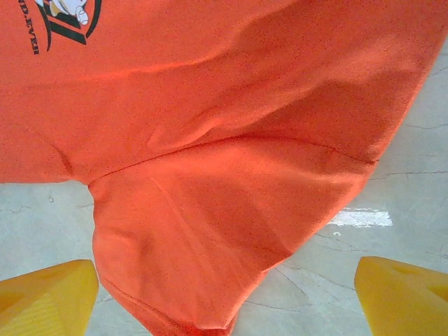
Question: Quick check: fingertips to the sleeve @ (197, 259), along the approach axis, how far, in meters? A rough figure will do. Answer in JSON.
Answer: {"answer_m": 0.06}

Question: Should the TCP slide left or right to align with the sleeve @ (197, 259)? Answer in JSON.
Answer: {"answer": "left"}

